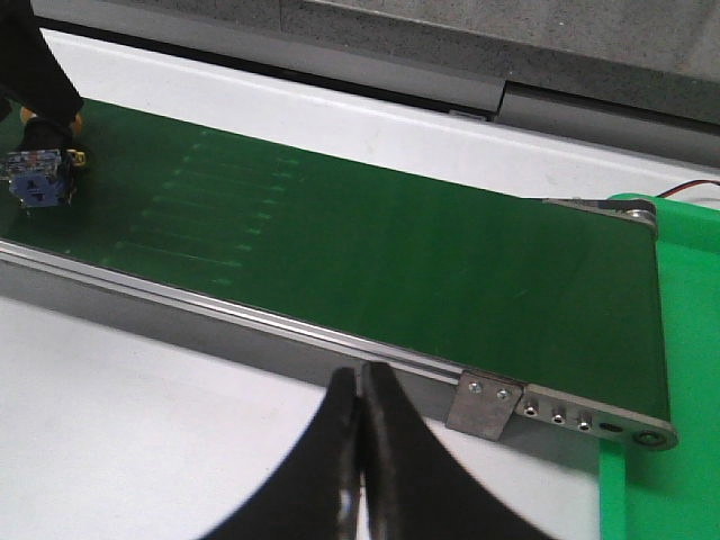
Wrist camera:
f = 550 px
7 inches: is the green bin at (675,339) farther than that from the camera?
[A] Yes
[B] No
A
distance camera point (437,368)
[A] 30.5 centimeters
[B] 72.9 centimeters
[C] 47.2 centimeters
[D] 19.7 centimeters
A
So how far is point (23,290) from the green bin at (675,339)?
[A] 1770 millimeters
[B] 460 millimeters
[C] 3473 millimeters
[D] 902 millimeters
B
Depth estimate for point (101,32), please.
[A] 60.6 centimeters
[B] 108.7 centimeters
A
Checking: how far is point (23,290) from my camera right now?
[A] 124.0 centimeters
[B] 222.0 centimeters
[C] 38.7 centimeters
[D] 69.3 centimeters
C
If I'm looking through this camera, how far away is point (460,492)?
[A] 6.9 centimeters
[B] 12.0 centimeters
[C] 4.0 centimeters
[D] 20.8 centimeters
A
